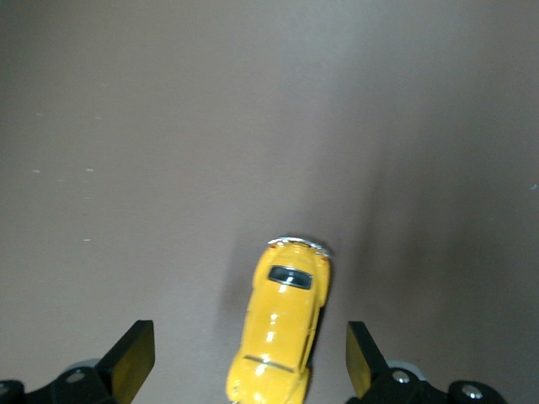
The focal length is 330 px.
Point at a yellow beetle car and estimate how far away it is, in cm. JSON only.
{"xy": [268, 374], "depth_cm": 18.4}
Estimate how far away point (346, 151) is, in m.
0.231
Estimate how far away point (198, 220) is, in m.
0.239
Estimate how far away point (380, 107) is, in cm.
23.2
